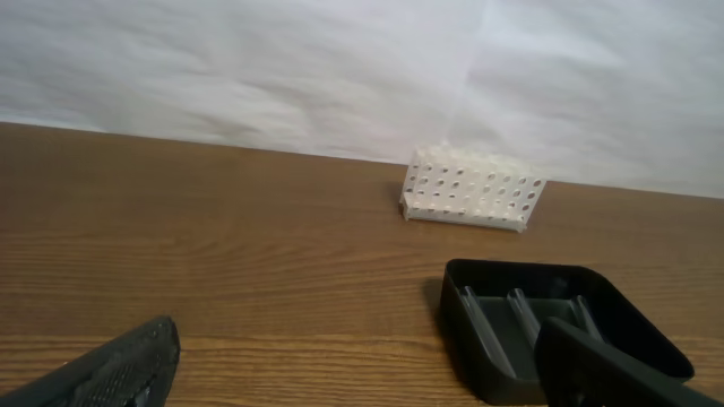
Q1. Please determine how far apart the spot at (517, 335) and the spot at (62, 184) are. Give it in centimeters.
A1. 53.5 centimeters

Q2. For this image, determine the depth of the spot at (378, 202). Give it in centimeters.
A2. 53.1 centimeters

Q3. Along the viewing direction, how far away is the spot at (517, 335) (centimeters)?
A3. 34.8 centimeters

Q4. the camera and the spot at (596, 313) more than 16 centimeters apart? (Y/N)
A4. Y

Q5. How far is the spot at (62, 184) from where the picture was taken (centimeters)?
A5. 43.6 centimeters

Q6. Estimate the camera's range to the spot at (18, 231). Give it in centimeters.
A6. 35.5 centimeters

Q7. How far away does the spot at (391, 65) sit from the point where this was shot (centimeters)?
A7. 57.9 centimeters

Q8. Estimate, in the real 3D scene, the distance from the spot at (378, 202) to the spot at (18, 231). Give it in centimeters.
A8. 40.4 centimeters

